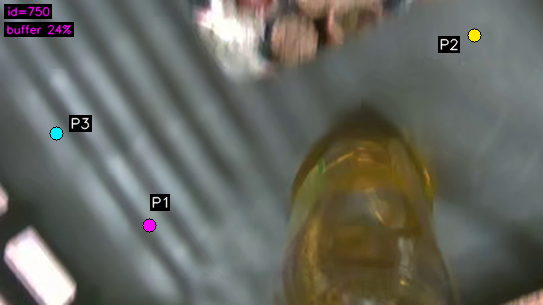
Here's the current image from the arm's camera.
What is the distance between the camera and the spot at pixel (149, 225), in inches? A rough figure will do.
8 inches.
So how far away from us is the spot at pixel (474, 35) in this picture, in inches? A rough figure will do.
Its depth is about 6 inches.
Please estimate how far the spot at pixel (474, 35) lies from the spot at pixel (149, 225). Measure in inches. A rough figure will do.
5 inches or so.
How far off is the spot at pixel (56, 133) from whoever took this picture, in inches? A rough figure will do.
Roughly 7 inches.
